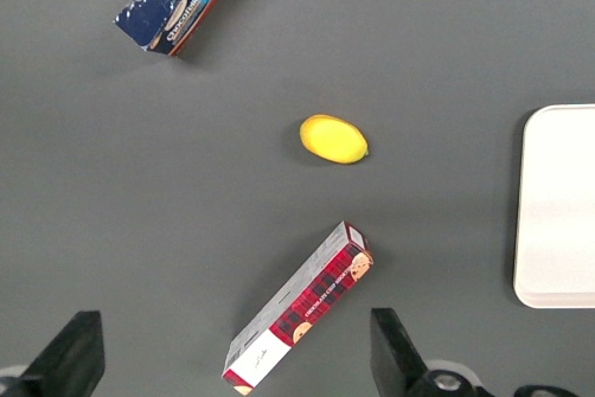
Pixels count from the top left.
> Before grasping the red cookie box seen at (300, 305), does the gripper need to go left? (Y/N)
N
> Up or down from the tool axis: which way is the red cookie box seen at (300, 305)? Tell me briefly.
Shift down.
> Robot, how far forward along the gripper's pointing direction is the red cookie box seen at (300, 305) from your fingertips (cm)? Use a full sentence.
The red cookie box seen at (300, 305) lies ahead of the gripper tips, along the gripper axis, by 34.3 cm.
